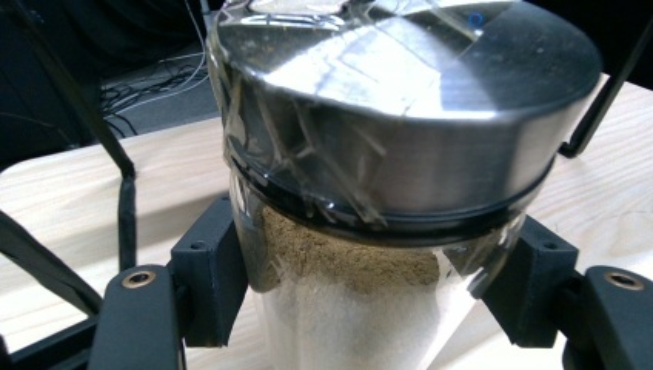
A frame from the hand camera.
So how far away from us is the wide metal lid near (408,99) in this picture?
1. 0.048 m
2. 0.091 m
1
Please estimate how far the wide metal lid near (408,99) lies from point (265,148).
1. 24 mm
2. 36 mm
1
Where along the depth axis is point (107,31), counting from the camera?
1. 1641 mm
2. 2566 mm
1
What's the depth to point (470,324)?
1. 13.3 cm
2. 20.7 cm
2
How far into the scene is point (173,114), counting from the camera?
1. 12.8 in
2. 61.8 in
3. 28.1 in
2
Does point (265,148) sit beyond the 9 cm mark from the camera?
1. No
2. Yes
1
